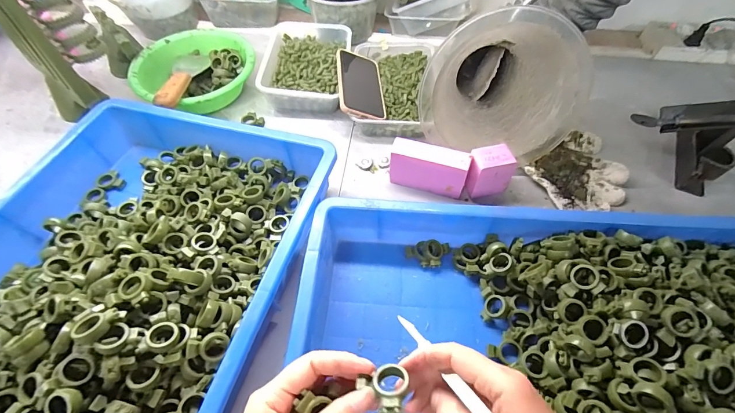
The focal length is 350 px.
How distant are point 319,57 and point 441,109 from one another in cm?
26.5

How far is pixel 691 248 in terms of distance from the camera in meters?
0.41

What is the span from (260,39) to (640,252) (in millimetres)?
676

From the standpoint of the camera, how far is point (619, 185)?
0.52 m

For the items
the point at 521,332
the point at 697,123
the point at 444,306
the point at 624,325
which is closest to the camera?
the point at 624,325

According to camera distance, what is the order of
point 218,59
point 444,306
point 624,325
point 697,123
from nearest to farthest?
1. point 624,325
2. point 444,306
3. point 697,123
4. point 218,59

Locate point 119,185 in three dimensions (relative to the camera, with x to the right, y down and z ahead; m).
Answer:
(-0.368, -0.032, 0.530)

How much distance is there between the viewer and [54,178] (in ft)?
1.57

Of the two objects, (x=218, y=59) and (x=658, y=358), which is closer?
(x=658, y=358)

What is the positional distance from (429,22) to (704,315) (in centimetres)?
65.1

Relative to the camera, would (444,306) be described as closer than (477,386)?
No

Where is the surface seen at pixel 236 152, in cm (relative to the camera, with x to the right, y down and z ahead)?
(-19.3, -7.9, 52.1)

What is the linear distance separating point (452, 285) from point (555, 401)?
0.16m

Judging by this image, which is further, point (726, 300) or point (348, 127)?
point (348, 127)

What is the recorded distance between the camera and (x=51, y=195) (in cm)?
47.9

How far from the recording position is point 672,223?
0.40 meters

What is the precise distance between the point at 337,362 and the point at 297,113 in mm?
474

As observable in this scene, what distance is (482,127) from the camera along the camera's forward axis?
566 millimetres

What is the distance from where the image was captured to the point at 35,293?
37.5 centimetres

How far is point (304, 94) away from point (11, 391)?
19.36 inches

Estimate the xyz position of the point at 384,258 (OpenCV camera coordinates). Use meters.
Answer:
(0.022, 0.068, 0.463)

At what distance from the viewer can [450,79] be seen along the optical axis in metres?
0.53

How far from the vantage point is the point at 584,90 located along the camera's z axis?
460mm
